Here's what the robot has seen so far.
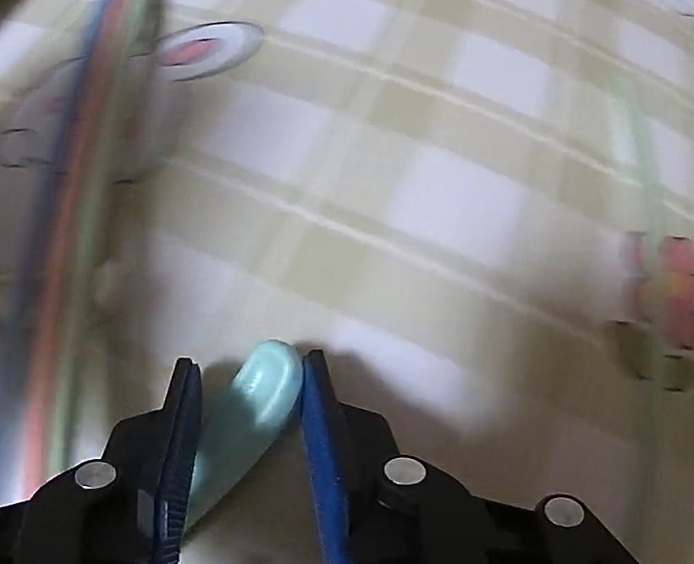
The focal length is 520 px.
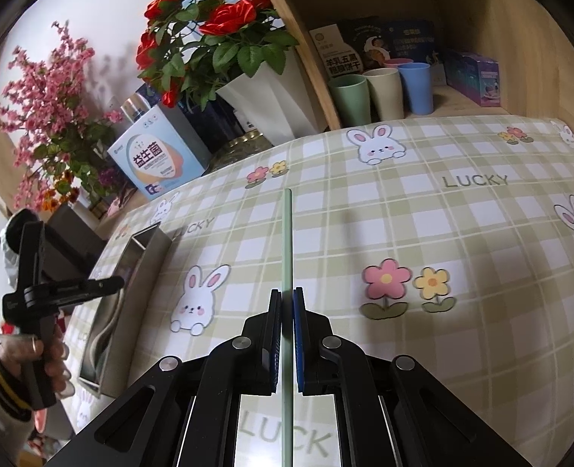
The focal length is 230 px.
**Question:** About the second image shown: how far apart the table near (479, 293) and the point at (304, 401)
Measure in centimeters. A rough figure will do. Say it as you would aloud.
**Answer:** sixteen centimetres

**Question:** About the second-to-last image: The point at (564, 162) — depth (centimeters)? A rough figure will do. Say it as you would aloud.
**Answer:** sixteen centimetres

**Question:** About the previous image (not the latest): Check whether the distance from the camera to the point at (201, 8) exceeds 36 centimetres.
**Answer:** nope

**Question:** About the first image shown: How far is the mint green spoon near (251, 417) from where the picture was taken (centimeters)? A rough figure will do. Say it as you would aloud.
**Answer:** twelve centimetres

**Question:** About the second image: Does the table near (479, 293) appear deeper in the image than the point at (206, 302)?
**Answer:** nope

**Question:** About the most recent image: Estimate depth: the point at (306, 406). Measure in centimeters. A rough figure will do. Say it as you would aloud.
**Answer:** thirteen centimetres

